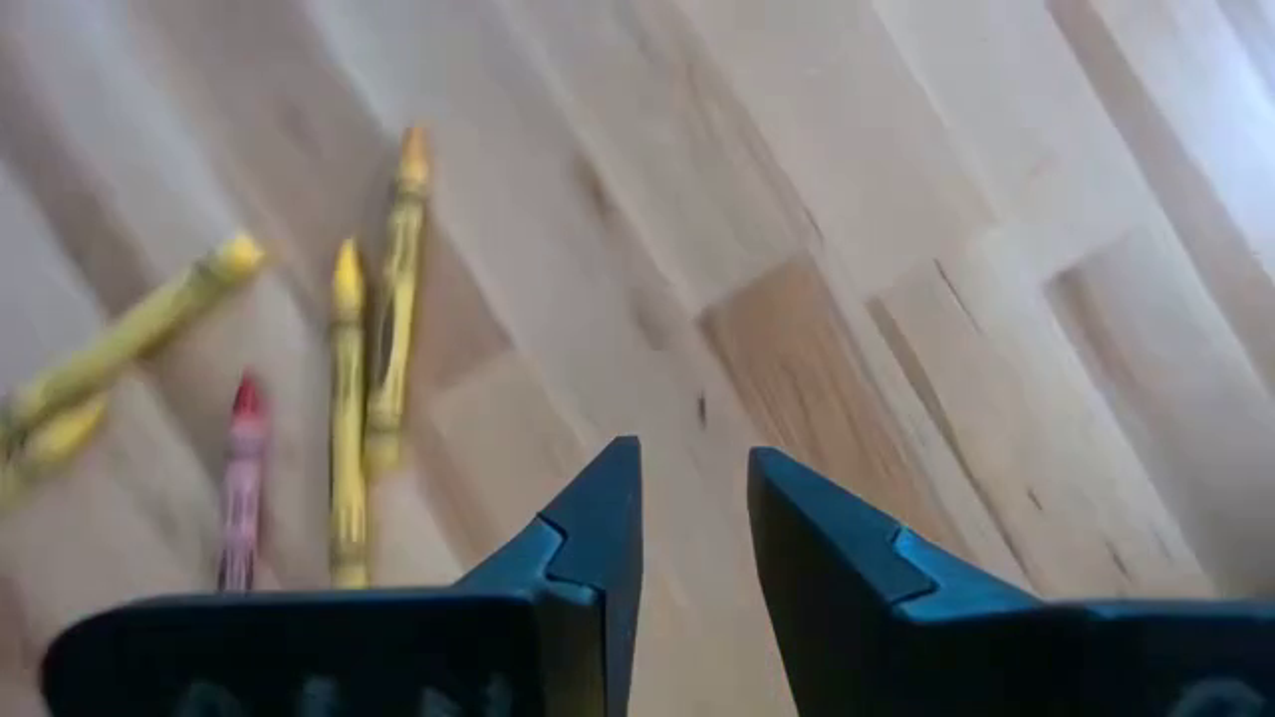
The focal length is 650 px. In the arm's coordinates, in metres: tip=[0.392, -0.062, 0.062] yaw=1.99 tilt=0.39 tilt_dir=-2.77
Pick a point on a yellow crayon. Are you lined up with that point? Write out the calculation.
Yellow crayon: at (401, 275)
Where the gripper would land: (684, 434)
Error right in the picture: about -0.074 m
Error up in the picture: about 0.042 m
Picture right, in the arm's axes = (cos(yaw), sin(yaw)) = (cos(1.99), sin(1.99)) = (-0.407, 0.913)
Picture up, in the arm's axes = (-sin(yaw), cos(yaw)) = (-0.913, -0.407)
Move = error right * picture right + error up * picture up = -0.074 * (-0.407, 0.913) + 0.042 * (-0.913, -0.407) = (-0.008, -0.085) m
New position = tip + move = (0.392, -0.062) + (-0.008, -0.085) = (0.384, -0.147) m
Length of the move = sqrt((-0.008)^2 + (-0.085)^2) = 0.085 m
Lined up (within 0.02 m)? 0.085 >= 0.02, so no
